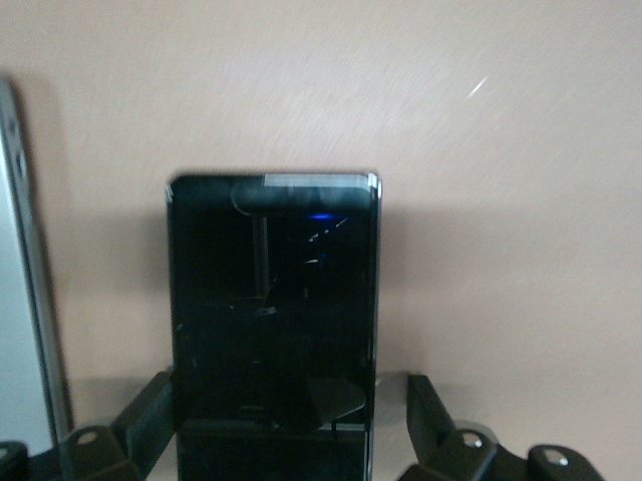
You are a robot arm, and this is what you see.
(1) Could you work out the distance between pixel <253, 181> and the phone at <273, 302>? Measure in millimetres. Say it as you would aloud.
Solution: forty-one millimetres
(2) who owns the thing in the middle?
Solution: can't tell from the photo
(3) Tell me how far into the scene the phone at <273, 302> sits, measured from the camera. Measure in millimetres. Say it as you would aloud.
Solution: one hundred thirty-one millimetres
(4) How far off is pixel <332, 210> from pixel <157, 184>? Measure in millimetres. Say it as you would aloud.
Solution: sixty-four millimetres
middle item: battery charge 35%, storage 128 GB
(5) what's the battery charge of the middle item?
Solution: 35%
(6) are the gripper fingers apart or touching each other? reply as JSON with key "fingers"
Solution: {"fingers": "apart"}
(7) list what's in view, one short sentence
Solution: A glossy black phone, part of a silvery-grey device at the left edge, and two black gripper fingers against a pale beige surface.
